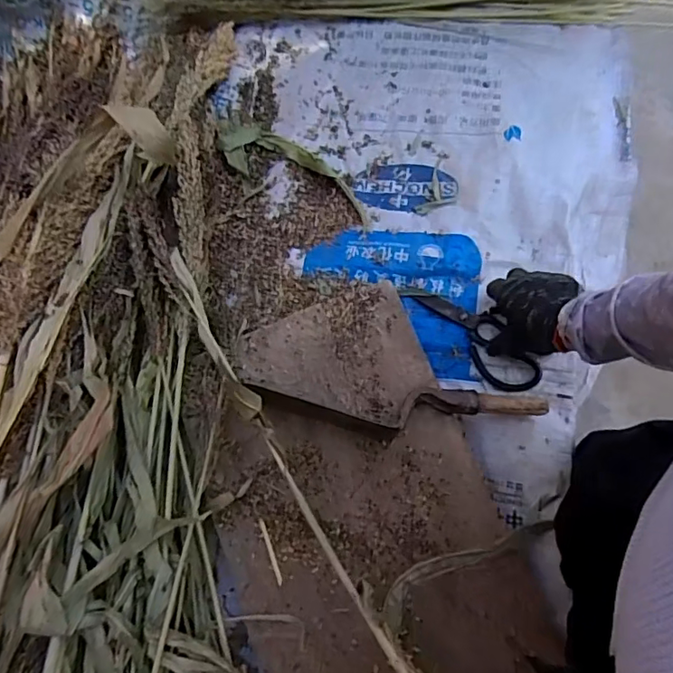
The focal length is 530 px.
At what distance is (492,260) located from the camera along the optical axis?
27.71 inches

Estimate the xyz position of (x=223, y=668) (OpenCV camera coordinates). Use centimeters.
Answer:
(-11.3, 33.4, 53.6)

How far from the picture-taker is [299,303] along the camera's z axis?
70.5 centimetres

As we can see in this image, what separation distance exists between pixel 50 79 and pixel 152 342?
46.7 centimetres

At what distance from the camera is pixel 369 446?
0.623 metres

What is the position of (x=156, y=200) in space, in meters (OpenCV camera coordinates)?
(-0.247, -0.188, 0.734)

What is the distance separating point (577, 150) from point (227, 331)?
52.3 cm

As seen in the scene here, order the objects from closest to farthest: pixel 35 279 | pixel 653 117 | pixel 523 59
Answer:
1. pixel 35 279
2. pixel 523 59
3. pixel 653 117

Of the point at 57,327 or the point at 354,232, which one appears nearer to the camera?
the point at 57,327

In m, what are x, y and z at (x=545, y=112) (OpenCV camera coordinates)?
(0.288, -0.309, 0.737)

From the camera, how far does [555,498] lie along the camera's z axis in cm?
60.5

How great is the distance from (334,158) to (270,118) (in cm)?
12.1

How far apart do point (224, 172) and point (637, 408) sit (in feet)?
3.344

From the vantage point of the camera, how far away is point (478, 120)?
74.0cm

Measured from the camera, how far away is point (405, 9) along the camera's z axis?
0.809 meters

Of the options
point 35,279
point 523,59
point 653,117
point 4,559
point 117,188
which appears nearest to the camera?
point 4,559

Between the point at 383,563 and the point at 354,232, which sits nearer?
the point at 383,563

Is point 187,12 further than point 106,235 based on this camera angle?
Yes

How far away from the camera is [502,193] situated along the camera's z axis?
2.312 ft

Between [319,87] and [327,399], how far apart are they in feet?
1.542

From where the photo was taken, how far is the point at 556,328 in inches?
21.24

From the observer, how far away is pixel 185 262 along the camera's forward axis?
0.651 m

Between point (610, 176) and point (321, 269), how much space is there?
40.9 cm
